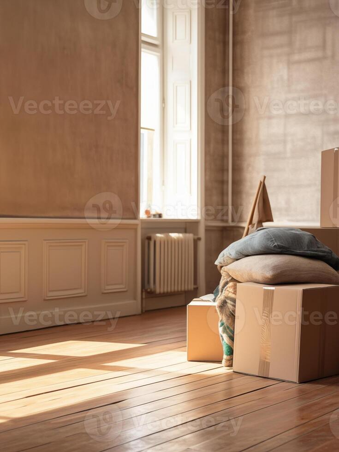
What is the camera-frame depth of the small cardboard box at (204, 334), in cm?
342.4
